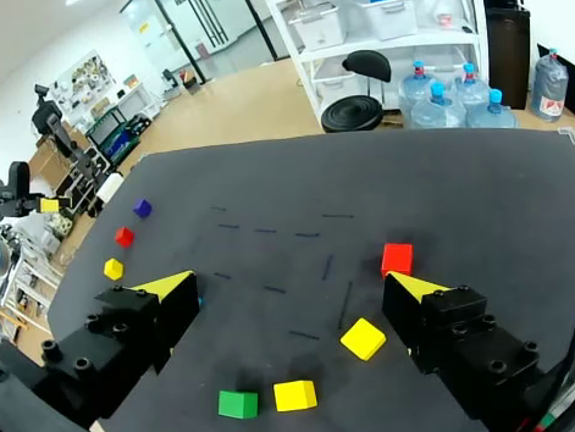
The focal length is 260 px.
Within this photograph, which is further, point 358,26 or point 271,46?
point 271,46

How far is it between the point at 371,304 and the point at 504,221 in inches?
7.41

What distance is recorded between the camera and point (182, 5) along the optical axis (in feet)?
8.620

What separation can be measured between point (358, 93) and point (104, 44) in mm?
4414

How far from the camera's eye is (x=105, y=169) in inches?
121.13

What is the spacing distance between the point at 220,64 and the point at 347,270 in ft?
13.397

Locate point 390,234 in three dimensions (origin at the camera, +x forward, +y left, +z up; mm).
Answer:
(292, -122, -25)

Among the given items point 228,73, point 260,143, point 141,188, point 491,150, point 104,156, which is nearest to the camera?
point 491,150

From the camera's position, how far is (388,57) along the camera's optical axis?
4.187 feet

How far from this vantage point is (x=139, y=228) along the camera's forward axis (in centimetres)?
53.2

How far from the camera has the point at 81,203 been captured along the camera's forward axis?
8.763ft

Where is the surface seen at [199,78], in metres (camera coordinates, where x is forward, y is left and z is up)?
(3.742, 1.526, 2.275)

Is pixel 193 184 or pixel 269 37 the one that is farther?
pixel 269 37

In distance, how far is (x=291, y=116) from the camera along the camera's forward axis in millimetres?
2018

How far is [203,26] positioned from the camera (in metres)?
2.901

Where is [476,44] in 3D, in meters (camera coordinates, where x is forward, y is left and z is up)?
(0.822, -0.964, 0.842)

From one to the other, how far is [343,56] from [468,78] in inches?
32.75

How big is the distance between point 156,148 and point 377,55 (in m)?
2.865

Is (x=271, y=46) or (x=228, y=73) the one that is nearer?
(x=271, y=46)

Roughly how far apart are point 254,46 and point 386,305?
3.803 meters

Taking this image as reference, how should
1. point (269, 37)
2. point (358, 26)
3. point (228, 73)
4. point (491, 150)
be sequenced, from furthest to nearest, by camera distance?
point (228, 73) > point (269, 37) > point (358, 26) > point (491, 150)

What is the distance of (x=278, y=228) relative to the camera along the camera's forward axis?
1.219ft

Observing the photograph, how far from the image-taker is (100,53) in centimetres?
283.9
